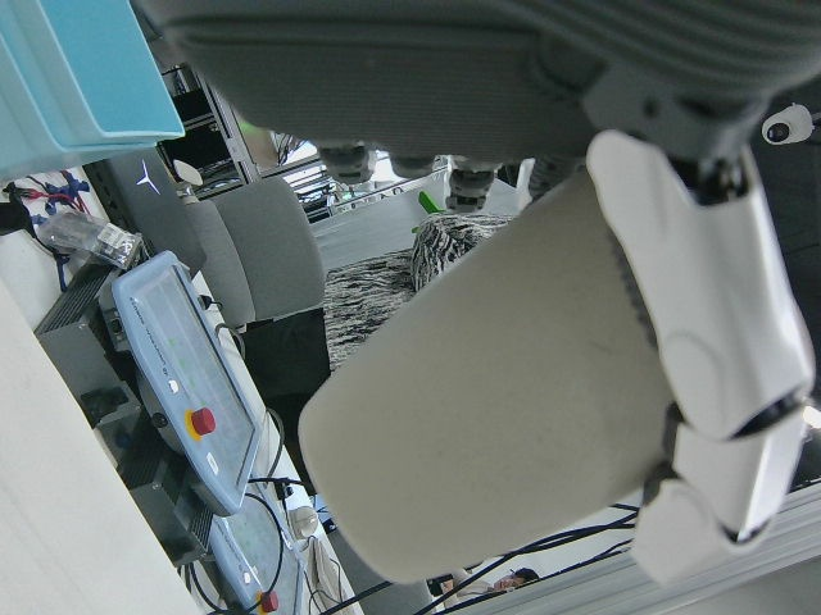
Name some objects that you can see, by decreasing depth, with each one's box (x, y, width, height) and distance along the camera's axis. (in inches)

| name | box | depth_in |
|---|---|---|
| grey office chair | [186, 178, 139, 149] | 74.3 |
| light blue plastic bin | [0, 0, 183, 178] | 17.8 |

